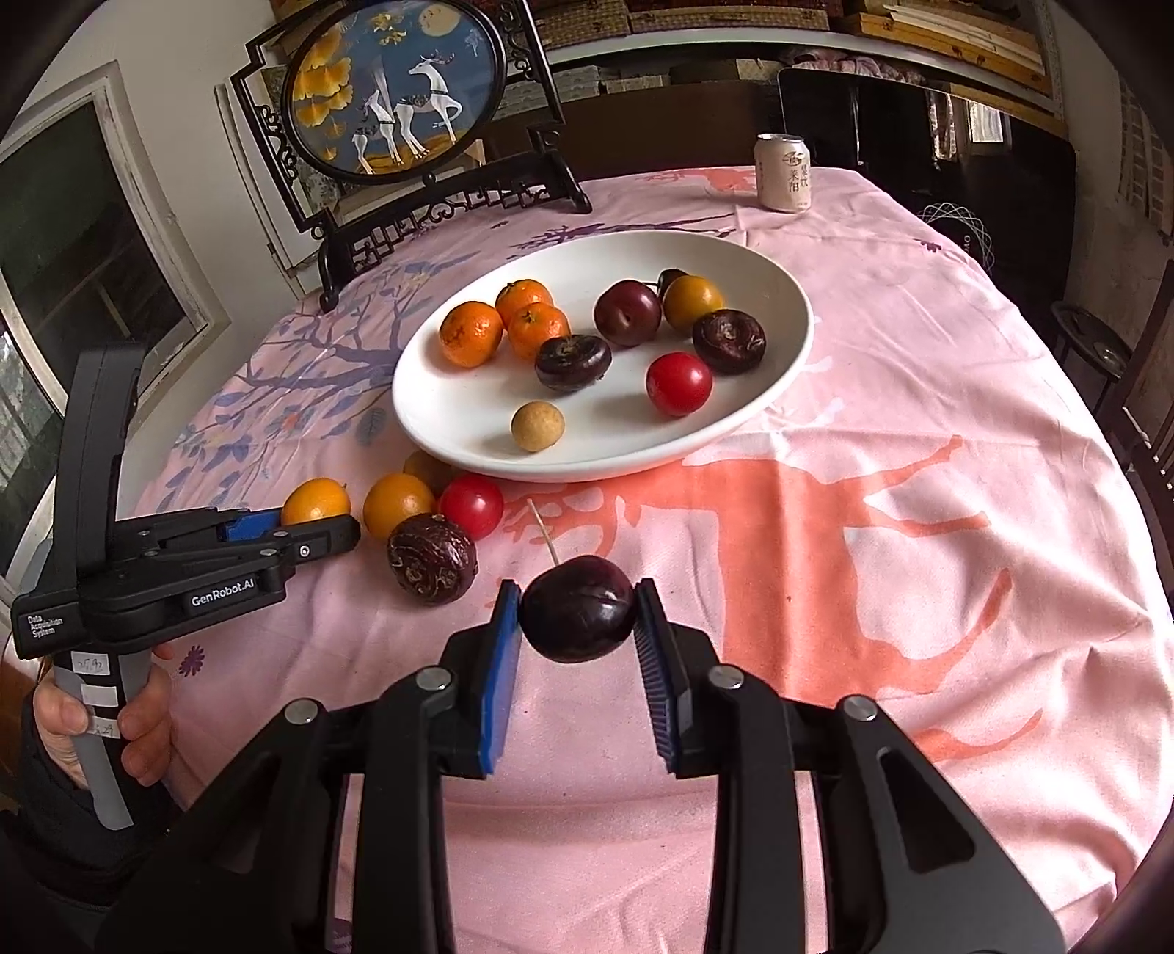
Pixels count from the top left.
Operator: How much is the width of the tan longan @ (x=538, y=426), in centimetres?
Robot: approximately 2.6cm
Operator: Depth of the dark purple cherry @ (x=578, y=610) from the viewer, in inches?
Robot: approximately 4.2in
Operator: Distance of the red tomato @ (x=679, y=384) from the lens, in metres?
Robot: approximately 0.200m
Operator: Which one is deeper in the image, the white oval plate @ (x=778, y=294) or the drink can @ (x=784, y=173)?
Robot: the drink can
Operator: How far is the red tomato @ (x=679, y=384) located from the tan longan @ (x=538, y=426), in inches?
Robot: approximately 2.7in
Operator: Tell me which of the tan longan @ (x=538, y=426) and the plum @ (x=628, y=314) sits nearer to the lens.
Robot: the tan longan
